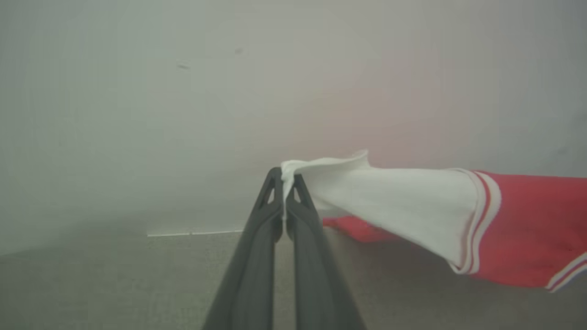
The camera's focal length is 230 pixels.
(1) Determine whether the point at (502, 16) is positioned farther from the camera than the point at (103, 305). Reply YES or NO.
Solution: YES
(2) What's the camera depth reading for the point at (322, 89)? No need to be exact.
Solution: 280 millimetres
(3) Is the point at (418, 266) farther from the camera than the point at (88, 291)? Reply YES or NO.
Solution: YES
